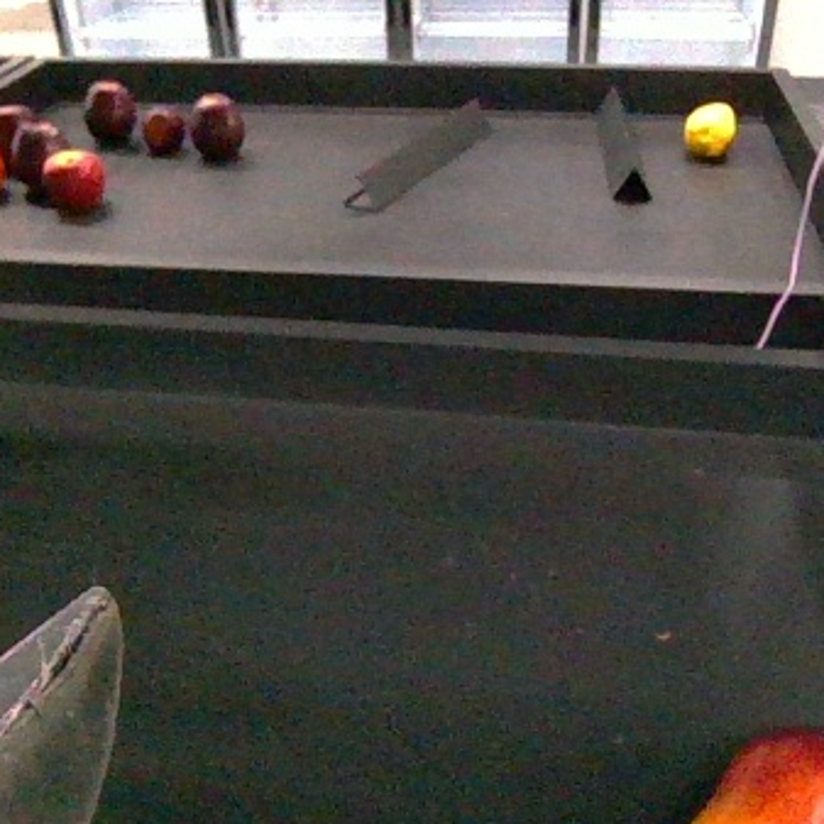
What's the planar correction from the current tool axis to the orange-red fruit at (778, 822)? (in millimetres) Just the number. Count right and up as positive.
149, -323

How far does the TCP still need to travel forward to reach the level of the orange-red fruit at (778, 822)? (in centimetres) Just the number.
22.1

